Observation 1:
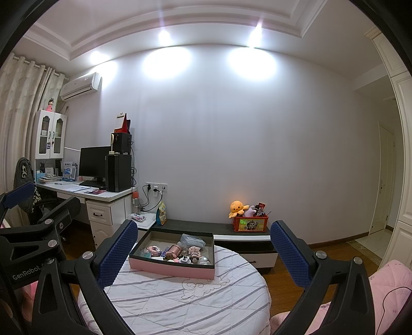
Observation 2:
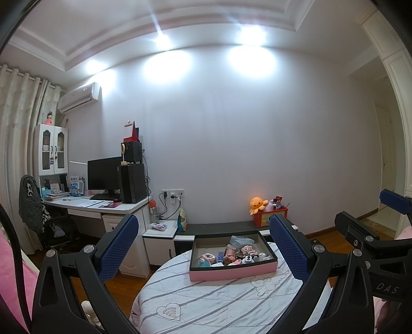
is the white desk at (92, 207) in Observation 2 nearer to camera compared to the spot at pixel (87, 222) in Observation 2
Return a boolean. True
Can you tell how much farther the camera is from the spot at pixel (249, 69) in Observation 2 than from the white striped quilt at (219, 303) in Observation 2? 4.1 feet.
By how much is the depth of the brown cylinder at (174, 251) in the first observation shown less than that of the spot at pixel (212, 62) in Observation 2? 3.5 feet.
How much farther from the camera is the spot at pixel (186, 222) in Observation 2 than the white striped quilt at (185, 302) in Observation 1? 4.3 feet.
